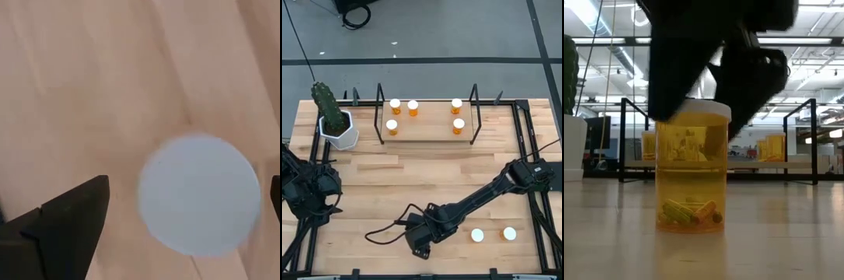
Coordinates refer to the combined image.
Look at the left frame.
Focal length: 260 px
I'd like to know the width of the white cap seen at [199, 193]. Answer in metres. ~0.043 metres
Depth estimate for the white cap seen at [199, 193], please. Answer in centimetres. ~8.9 centimetres
